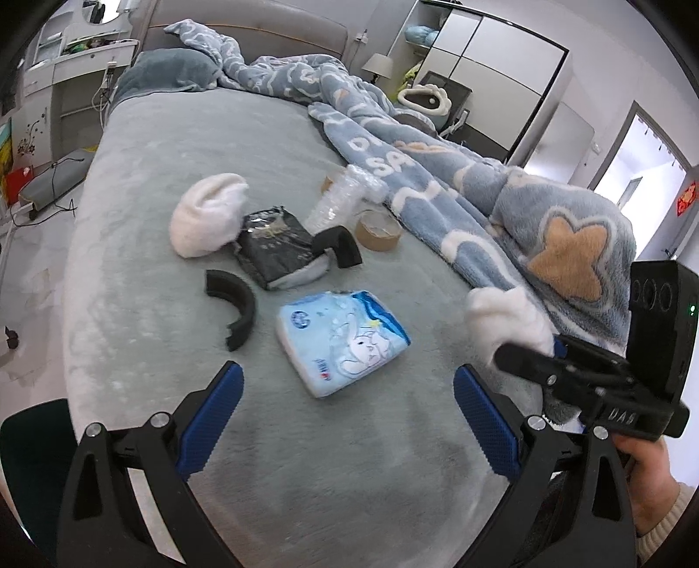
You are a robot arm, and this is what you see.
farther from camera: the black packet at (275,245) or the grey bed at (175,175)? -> The grey bed is the more distant one.
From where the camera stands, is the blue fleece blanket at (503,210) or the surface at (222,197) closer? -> The surface at (222,197), it seems.
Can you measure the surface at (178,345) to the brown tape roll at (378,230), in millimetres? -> Best guess: 202 mm.
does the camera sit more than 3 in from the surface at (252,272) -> Yes.
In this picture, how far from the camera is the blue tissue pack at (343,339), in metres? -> The blue tissue pack at (343,339) sits about 0.142 m away.
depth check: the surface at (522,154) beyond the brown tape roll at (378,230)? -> Yes.
